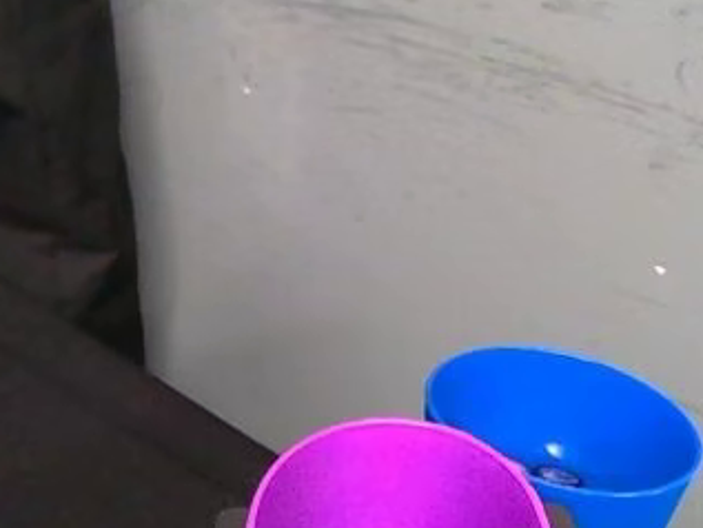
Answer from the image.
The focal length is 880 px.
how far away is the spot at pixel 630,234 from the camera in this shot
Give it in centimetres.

58.0

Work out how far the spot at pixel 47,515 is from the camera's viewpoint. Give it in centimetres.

41.0

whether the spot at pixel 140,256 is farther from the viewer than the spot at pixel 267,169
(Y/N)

Y

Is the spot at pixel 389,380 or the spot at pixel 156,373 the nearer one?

spot at pixel 389,380

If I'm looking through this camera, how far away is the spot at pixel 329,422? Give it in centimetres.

87.7

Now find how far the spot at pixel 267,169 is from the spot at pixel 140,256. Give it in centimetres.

27.7

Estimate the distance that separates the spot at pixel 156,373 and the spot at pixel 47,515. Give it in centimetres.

68.6

